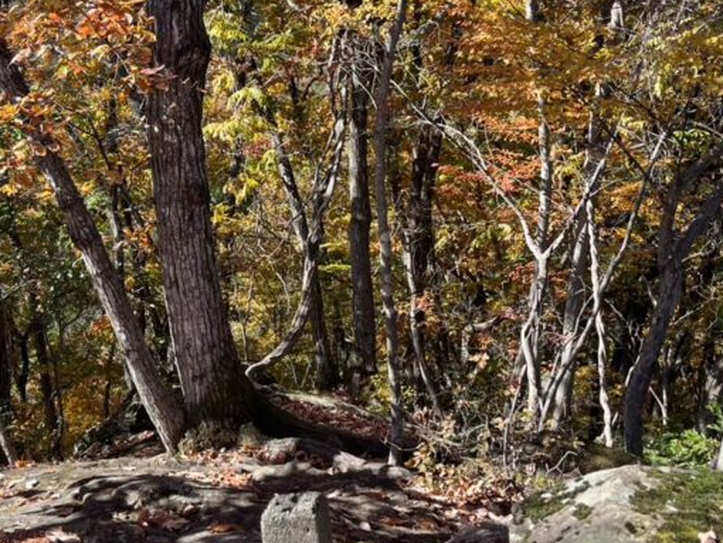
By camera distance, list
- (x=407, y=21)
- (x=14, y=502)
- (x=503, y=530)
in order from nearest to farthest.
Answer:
(x=503, y=530) < (x=14, y=502) < (x=407, y=21)

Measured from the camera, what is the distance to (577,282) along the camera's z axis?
9.26 meters

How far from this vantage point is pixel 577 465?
23.5 feet

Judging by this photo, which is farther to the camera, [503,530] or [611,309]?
[611,309]

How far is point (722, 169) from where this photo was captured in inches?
511

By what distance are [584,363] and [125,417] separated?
9.77m

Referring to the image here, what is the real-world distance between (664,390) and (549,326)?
5913 millimetres

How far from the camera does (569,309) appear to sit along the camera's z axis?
9177mm

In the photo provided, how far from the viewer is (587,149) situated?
955 centimetres

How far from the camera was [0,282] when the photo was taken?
12760 mm

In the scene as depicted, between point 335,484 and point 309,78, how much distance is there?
765 cm

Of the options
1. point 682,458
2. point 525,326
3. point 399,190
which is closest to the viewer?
point 525,326

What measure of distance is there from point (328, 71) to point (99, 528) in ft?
21.4

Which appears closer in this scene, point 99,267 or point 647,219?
point 99,267

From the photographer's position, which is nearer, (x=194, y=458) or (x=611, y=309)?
(x=194, y=458)

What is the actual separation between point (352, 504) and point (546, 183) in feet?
12.9

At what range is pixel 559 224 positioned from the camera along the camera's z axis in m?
11.6

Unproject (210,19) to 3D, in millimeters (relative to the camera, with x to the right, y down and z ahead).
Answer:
(-2241, -3744, 12217)

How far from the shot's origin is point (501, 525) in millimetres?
4713

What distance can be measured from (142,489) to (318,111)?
926cm

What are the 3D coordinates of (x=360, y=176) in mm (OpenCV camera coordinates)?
(-23, -1453, 12772)

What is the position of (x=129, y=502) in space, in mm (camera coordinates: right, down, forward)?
(-1716, 1696, 6247)

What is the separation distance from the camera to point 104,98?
9.80 m
